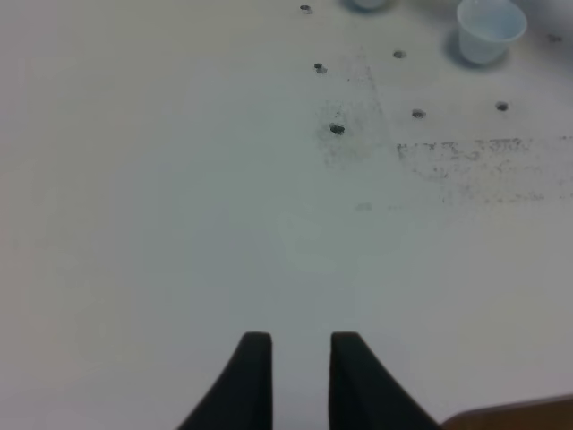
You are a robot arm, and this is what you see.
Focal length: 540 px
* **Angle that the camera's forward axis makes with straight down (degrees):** 32
